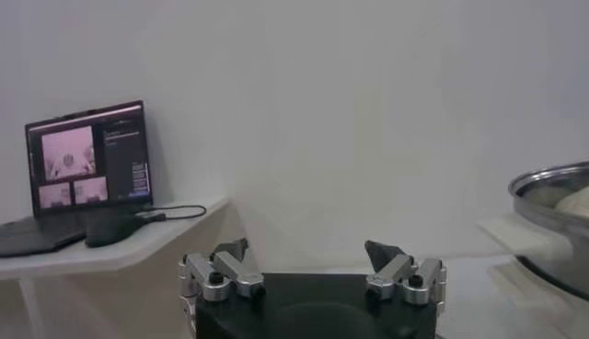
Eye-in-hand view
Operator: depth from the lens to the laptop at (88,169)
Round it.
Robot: Estimated at 75 centimetres.
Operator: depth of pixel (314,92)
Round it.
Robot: Estimated at 66 centimetres.
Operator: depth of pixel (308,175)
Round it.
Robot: Estimated at 69 centimetres.
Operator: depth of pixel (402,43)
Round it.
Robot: Estimated at 61 centimetres.
